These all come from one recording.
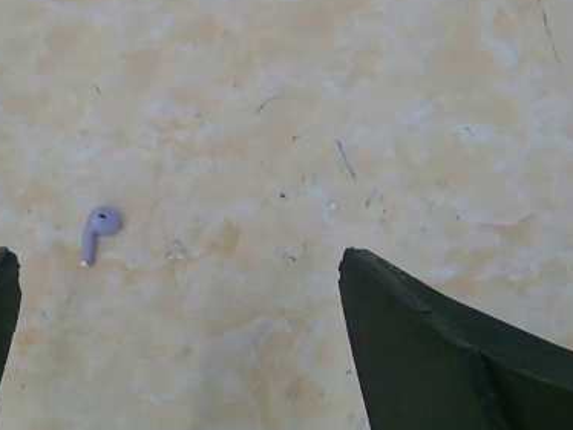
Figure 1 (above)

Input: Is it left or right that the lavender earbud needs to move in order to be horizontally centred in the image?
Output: right
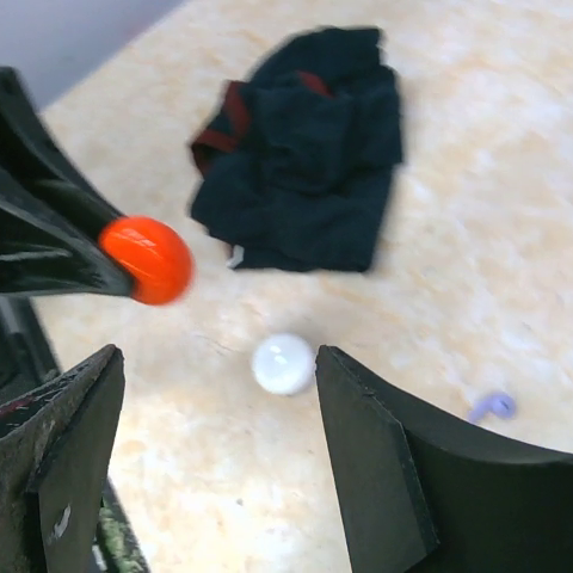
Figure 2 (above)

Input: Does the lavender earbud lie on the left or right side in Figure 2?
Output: right
